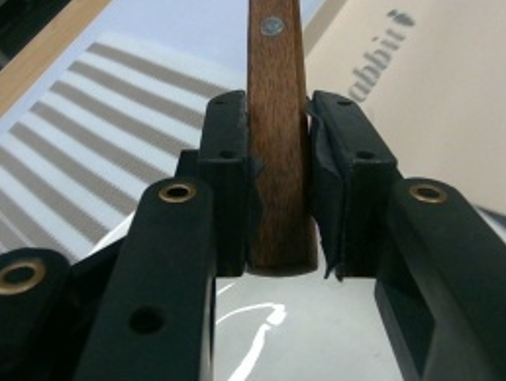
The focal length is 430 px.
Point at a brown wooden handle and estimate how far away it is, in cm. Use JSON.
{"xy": [283, 244], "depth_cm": 9.2}
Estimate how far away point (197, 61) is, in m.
0.303
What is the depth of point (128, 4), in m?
0.379
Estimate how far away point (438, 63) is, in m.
0.231
